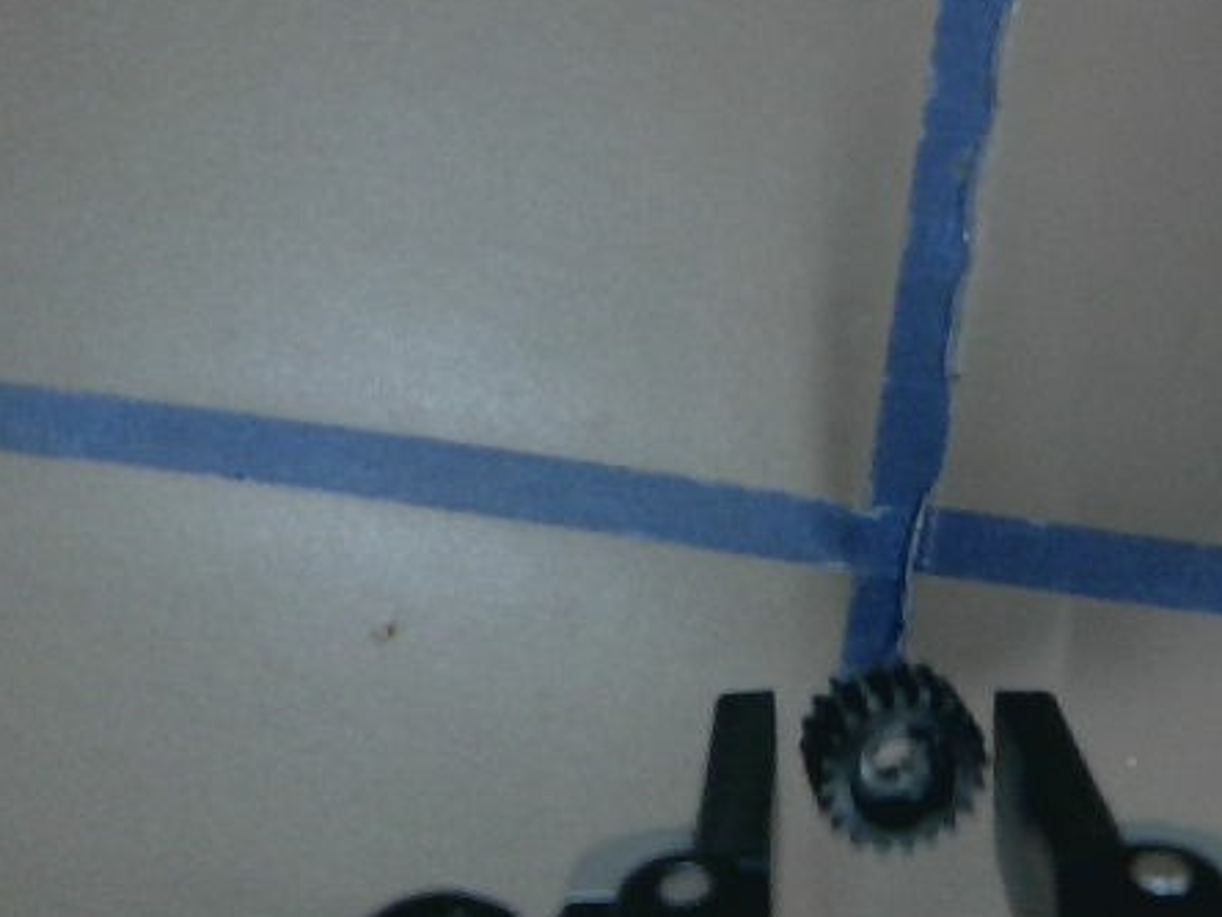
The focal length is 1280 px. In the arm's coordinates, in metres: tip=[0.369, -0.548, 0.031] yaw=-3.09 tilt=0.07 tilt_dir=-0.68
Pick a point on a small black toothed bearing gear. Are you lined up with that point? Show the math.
Small black toothed bearing gear: pixel (895, 761)
Spot straight below the gripper: (884, 769)
Offset right in the image ≈ 0.001 m
Offset up in the image ≈ 0.001 m
Image right, in the arm's axes = (cos(yaw), sin(yaw)) = (cos(-3.09), sin(-3.09)) = (-0.999, -0.052)
Image up, in the arm's axes = (-sin(yaw), cos(yaw)) = (0.052, -0.999)
Move = offset right × image right + offset up × image up = 0.001 × (-0.999, -0.052) + 0.001 × (0.052, -0.999) = (-0.001, -0.001) m
Target = tip + move = (0.369, -0.548) + (-0.001, -0.001) = (0.368, -0.549) m
Length of the move = √((-0.001)² + (-0.001)²) = 0.001 m
Lined up (within 0.02 m)? 0.001 < 0.02, so yes
